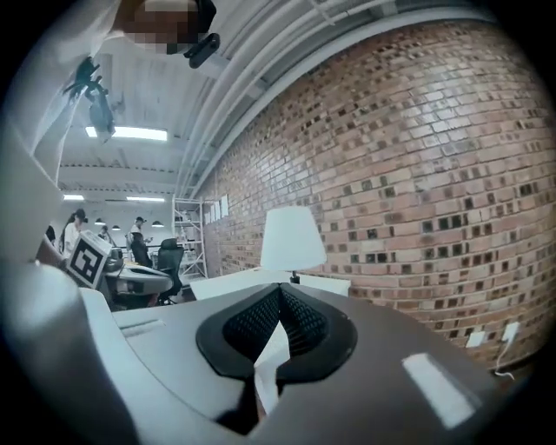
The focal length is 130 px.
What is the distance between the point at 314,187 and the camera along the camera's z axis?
31.04 inches

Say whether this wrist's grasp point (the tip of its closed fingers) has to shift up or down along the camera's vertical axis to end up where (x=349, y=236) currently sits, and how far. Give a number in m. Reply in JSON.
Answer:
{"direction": "down", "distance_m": 0.042}

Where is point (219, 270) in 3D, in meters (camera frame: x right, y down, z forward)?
(-0.993, 0.849, 1.949)

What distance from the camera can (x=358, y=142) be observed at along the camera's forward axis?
23.21 inches

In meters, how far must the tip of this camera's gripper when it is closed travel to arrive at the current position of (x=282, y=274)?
0.845

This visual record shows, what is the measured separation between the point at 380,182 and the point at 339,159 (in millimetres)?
261

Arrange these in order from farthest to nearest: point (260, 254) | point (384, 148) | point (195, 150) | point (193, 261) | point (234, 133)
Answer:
point (193, 261)
point (195, 150)
point (234, 133)
point (260, 254)
point (384, 148)

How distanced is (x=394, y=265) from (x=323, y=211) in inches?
18.44

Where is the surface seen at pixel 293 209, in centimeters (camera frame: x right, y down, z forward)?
(3.7, -2.5, 36.8)

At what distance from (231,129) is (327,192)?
185.2 cm

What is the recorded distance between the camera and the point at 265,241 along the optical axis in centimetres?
40.6

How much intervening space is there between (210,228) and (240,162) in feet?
4.496

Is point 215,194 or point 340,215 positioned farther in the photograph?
point 215,194

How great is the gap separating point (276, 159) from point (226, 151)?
1231 mm

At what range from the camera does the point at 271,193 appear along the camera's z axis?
1.067 metres

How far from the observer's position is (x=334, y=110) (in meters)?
0.665

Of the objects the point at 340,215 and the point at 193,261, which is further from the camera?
the point at 193,261

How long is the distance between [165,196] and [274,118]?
5441 mm

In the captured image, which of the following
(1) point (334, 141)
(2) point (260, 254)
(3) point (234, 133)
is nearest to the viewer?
(1) point (334, 141)

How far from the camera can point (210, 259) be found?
7.416 feet

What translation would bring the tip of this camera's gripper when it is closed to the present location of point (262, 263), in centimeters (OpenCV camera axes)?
(-4.6, 8.3, 27.7)

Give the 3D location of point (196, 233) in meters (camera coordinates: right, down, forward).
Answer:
(-2.008, 0.350, 2.841)

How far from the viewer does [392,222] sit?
496 millimetres

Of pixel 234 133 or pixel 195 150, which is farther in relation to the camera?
pixel 195 150

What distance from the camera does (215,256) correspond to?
207.0 centimetres

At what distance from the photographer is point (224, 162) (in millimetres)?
1823

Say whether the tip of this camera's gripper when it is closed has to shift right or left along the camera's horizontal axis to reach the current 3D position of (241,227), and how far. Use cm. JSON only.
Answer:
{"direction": "left", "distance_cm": 42.5}
